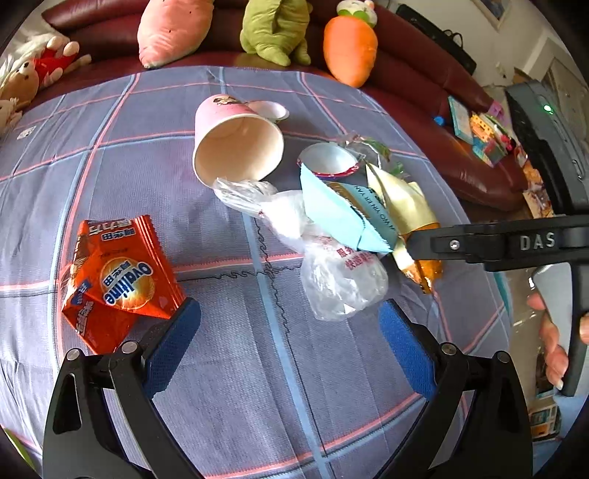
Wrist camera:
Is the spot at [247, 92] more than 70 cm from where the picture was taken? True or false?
false

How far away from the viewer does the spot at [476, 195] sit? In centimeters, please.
76.8

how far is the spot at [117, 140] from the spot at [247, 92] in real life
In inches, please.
8.3

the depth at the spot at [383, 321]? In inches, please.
4.0

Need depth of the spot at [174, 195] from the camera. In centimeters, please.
17.3

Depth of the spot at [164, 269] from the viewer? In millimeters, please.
111

